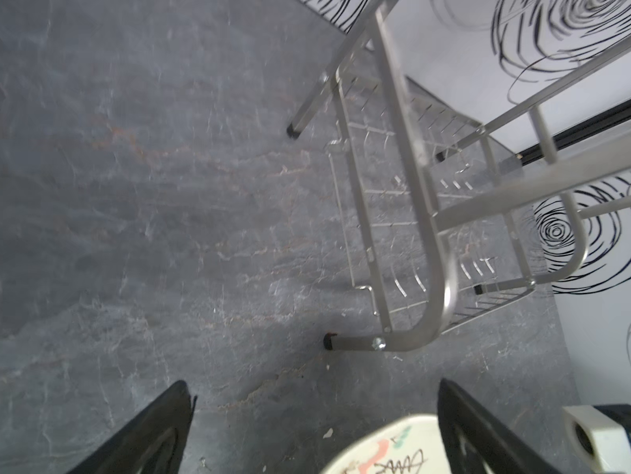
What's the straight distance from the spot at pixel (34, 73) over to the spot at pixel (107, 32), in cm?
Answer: 7 cm
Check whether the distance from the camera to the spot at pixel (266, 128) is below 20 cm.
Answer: nope
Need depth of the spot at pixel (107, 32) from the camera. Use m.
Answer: 0.24 m
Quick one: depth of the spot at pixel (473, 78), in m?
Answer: 0.55 m
